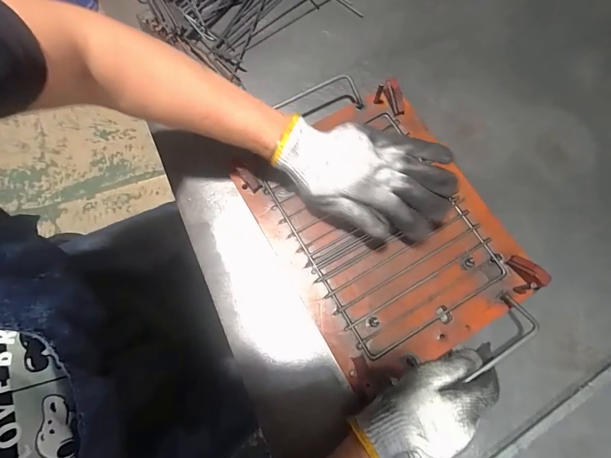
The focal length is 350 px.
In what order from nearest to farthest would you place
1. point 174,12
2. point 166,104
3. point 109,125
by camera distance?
point 166,104 → point 174,12 → point 109,125

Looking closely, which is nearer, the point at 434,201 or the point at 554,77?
the point at 434,201

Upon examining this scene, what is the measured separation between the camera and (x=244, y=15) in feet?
1.669

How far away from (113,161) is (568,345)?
1328 mm

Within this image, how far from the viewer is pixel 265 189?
42.0cm

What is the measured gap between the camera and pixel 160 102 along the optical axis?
0.302 meters

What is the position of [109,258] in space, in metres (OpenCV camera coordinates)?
(-0.271, 0.041, 0.478)

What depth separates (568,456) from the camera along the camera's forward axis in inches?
13.74

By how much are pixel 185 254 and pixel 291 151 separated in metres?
0.268

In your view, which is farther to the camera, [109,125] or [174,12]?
[109,125]

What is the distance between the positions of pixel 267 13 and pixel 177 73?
0.285 m

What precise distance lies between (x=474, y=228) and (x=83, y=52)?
1.362 ft

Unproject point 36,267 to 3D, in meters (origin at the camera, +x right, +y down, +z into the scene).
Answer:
(-0.181, 0.026, 0.232)

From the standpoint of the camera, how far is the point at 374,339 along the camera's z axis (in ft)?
1.222

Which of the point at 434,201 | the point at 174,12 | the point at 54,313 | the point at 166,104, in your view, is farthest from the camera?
the point at 174,12

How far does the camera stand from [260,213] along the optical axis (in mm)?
415

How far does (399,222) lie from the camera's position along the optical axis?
0.363 metres

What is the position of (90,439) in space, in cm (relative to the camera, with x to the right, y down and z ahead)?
(-13.9, 13.6, 22.4)

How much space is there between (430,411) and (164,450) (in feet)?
1.036

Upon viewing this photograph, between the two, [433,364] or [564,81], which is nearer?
[433,364]

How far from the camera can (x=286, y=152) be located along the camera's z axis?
0.347 meters

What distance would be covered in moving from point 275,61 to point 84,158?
3.361 feet

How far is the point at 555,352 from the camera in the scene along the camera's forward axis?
0.380 metres
